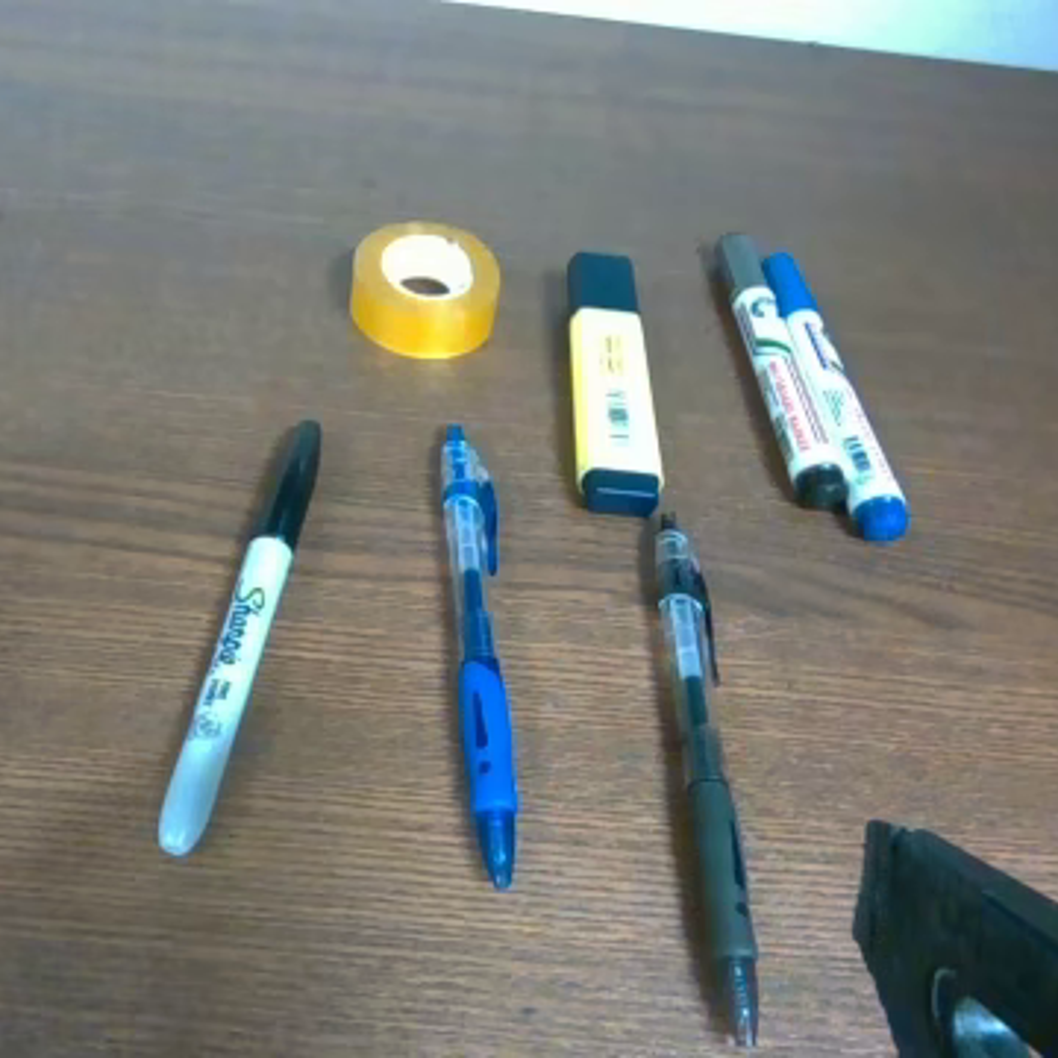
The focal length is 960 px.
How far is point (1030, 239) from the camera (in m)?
0.43
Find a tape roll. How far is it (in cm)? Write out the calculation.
Position in the image: (427, 277)
Edge pixels: (354, 289), (498, 289)
Apparent size = 498 - 354 = 144 px
Physical size ≈ 5.1 cm
Depth = focal length · physical size / apparent size = 960 · 5.1 / 144 = 34.0 cm
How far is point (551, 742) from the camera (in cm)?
24.3
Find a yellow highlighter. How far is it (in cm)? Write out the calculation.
Position in the image: (615, 430)
Edge pixels: (574, 387), (648, 382)
Apparent size = √((648 - 574)² + (387 - 382)²) = 74 px
Physical size ≈ 2.5 cm
Depth = focal length · physical size / apparent size = 960 · 2.5 / 74 = 32.4 cm
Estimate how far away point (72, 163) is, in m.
0.40
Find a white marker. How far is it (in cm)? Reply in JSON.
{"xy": [277, 533], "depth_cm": 26.4}
